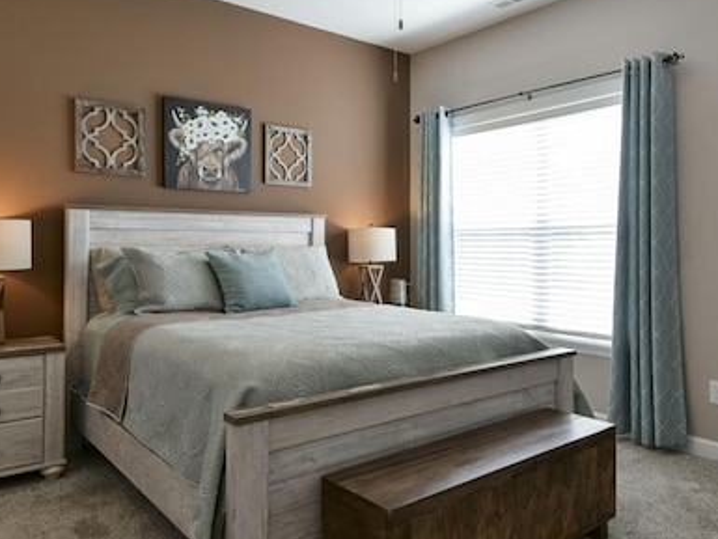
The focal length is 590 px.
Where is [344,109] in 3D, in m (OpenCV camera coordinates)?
(-0.11, -1.30, 4.78)

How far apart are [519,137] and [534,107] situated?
0.83ft

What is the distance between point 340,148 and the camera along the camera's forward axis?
4771 millimetres

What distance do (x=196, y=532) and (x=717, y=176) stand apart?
3.02 metres

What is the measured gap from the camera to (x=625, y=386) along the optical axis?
343cm

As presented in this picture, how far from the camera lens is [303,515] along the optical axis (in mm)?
1883

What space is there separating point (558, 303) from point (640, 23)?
1.85 m

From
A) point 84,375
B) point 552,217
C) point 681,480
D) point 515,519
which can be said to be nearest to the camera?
point 515,519

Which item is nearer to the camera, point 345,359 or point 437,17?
point 345,359

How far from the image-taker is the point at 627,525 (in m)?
2.40

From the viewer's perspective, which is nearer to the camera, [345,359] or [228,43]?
[345,359]

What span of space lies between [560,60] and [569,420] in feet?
8.49

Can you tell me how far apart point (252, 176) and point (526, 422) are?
9.01 feet

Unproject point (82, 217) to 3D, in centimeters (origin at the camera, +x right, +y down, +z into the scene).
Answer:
(-156, -30, 354)

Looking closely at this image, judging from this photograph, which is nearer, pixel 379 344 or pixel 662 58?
pixel 379 344

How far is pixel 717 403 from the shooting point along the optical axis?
3089 millimetres

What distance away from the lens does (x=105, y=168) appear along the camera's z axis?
3720 mm

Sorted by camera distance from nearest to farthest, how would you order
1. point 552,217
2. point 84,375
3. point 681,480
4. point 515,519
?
point 515,519 → point 681,480 → point 84,375 → point 552,217

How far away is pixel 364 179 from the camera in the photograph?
4916 mm

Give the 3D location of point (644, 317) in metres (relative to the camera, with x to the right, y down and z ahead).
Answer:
(1.64, 0.28, 3.26)

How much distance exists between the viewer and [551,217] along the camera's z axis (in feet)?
13.1

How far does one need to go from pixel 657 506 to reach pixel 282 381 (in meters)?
1.85

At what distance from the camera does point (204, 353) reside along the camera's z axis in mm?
2217
